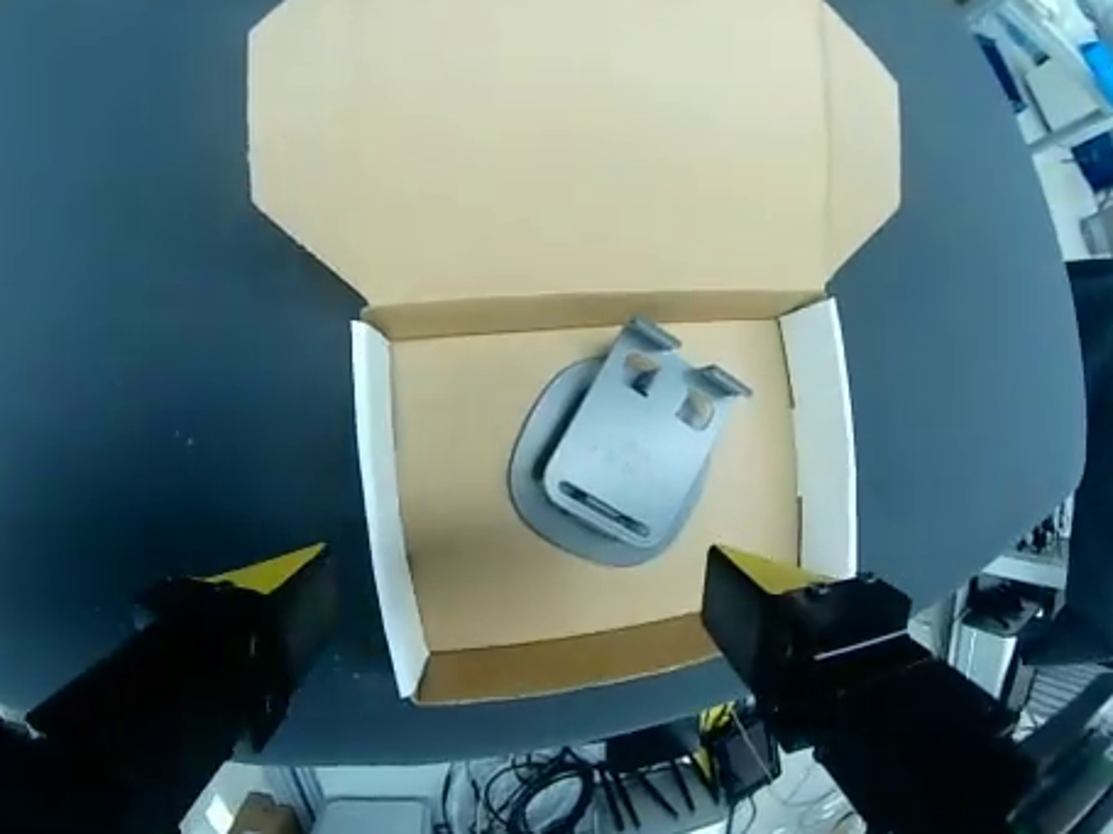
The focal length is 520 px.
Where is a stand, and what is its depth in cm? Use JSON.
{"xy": [615, 463], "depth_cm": 20.5}
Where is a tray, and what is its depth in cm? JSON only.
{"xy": [448, 507], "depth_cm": 21.1}
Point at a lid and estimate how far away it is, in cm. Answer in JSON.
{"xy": [568, 91], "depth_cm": 16.2}
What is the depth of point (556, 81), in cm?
16.0
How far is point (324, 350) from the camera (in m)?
0.21
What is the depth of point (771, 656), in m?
0.07
